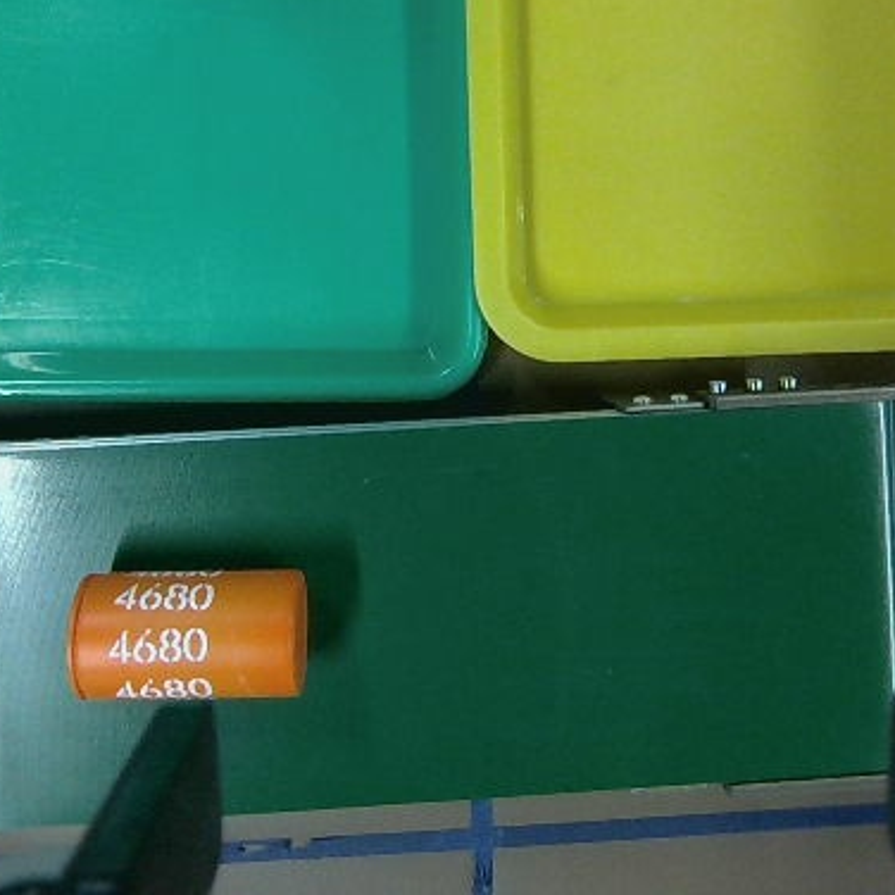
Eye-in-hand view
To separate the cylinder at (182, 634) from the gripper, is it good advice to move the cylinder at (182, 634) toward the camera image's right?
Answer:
no
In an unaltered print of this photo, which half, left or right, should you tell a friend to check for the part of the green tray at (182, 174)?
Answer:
left
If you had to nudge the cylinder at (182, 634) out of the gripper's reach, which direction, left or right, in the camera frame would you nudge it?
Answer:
left
